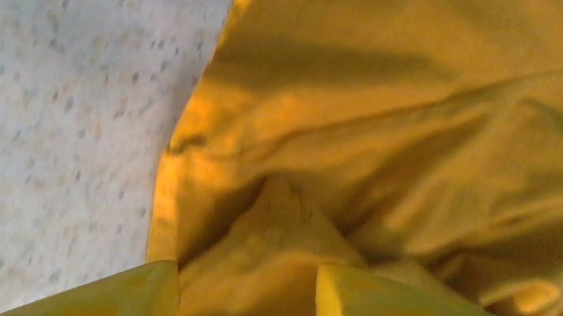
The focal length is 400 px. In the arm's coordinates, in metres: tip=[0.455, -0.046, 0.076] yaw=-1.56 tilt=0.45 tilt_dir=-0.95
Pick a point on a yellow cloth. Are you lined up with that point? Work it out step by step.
Yellow cloth: pixel (292, 220)
Where the gripper would land: (192, 202)
Gap right in the image ≈ 0.035 m
Gap up in the image ≈ -0.008 m
Image right, in the arm's axes = (cos(yaw), sin(yaw)) = (cos(-1.56), sin(-1.56)) = (0.011, -1.000)
Image up, in the arm's axes = (-sin(yaw), cos(yaw)) = (1.000, 0.011)
Move = gap right × image right + gap up × image up = 0.035 × (0.011, -1.000) + (-0.008) × (1.000, 0.011) = (-0.008, -0.035) m
Goal = tip + move = (0.455, -0.046) + (-0.008, -0.035) = (0.447, -0.081) m
Distance to move = √((-0.008)² + (-0.035)²) = 0.036 m
Lined up (within 0.02 m)? 0.036 ≥ 0.02, so no
